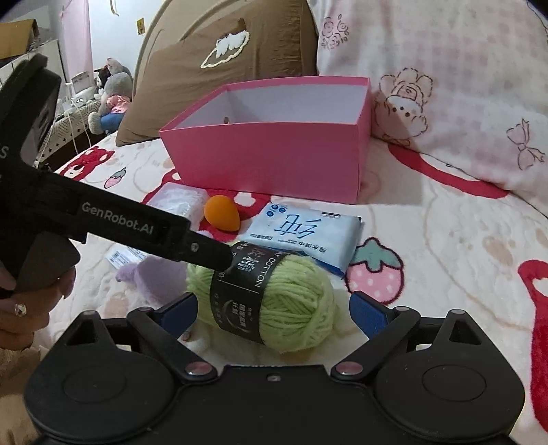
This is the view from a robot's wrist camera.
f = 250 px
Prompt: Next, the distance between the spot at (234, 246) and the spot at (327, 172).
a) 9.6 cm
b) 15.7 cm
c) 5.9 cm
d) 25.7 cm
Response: b)

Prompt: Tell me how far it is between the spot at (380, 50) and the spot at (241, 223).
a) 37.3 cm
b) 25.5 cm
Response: a)

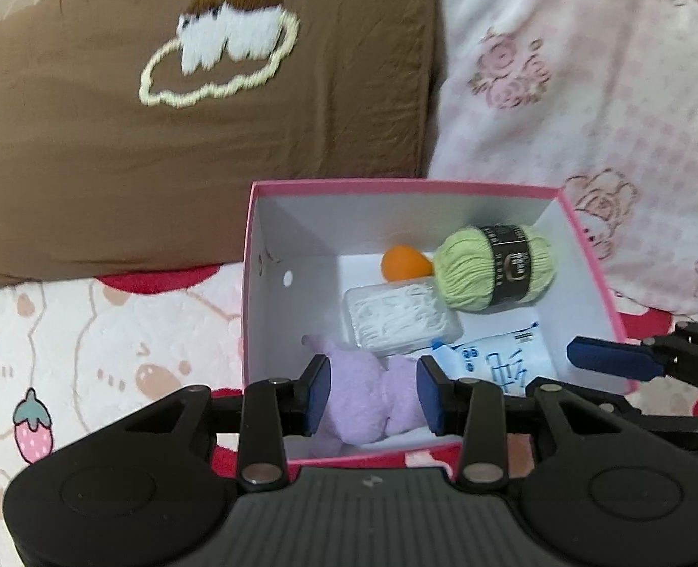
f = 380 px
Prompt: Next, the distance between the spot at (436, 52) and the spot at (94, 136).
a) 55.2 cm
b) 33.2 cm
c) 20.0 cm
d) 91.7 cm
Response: b)

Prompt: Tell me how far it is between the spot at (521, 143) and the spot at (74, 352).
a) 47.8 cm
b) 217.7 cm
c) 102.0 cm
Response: a)

